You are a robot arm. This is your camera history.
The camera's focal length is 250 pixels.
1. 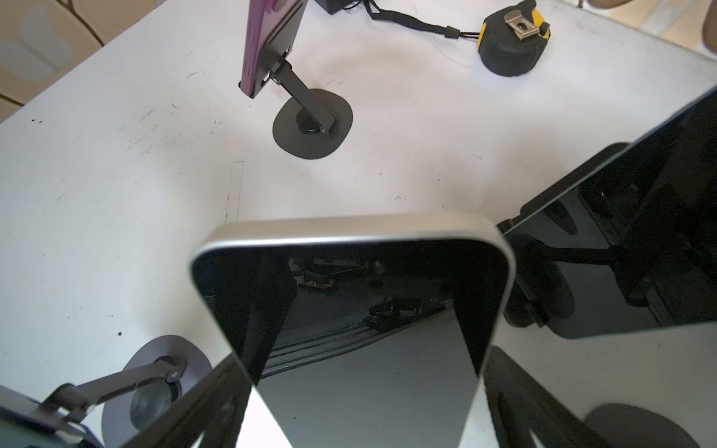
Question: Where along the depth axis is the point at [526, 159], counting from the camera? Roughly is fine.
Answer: 24cm

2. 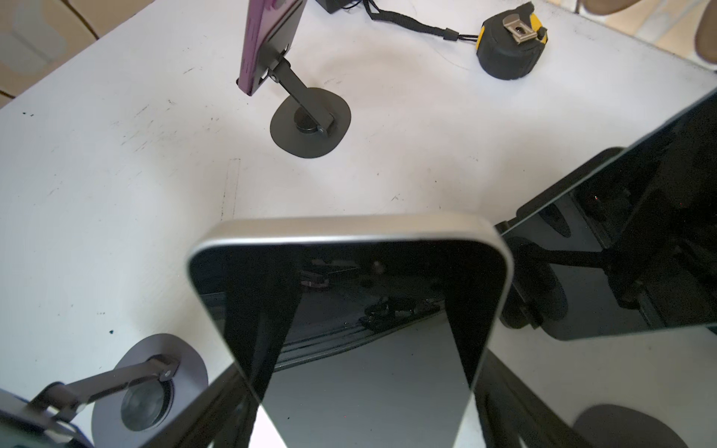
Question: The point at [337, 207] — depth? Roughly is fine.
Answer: 24cm

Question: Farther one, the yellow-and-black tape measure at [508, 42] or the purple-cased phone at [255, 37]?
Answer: the yellow-and-black tape measure

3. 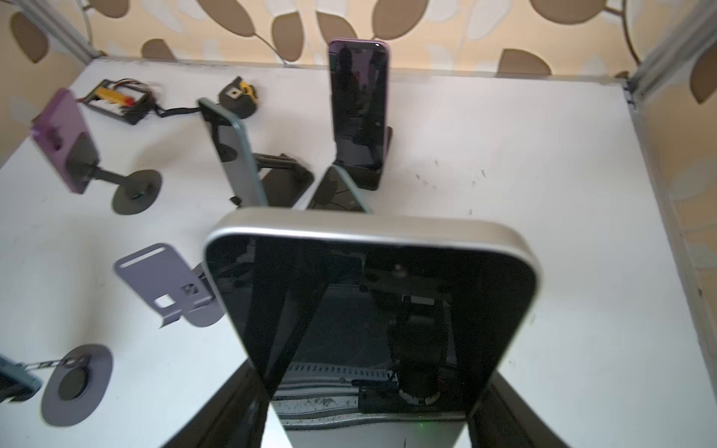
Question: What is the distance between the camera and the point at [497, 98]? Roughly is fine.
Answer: 44cm

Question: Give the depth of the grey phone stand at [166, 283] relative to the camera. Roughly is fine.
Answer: 27cm

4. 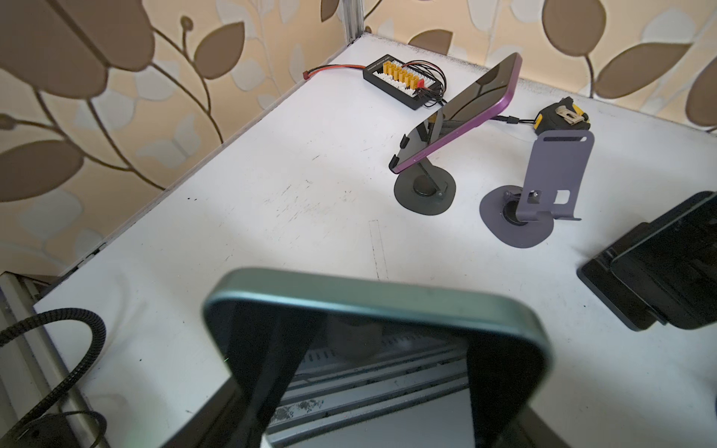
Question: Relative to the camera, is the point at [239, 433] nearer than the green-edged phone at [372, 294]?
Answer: no

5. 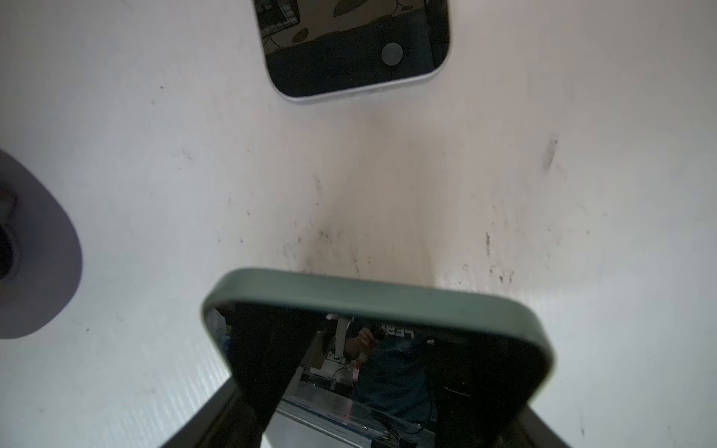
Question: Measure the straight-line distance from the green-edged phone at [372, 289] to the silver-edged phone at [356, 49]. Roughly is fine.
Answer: 9cm

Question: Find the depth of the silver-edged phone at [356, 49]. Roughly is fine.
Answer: 9cm

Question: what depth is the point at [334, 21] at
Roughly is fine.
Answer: 9cm

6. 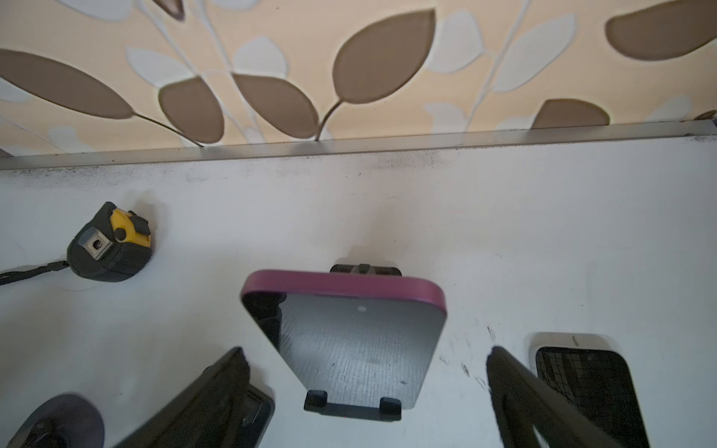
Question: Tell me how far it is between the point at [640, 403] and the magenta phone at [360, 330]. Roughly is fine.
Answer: 26cm

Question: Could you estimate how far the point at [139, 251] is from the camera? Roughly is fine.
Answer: 25cm

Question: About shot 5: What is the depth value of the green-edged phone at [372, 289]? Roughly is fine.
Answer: 5cm

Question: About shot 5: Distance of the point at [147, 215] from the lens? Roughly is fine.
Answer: 11cm

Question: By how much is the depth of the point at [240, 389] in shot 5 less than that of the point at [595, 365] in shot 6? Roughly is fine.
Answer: 13cm

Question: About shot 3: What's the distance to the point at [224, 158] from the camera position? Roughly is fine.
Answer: 30cm

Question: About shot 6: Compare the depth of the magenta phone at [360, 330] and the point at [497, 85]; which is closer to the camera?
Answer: the magenta phone at [360, 330]

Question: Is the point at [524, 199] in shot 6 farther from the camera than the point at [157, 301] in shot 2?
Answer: yes

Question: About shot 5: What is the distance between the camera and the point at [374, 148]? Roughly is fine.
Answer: 11cm

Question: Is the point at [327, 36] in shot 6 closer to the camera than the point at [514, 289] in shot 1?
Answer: no

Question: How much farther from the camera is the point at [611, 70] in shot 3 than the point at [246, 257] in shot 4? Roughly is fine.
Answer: 13cm

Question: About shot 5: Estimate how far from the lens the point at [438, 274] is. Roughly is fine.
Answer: 12cm

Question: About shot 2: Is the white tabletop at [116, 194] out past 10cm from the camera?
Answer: yes

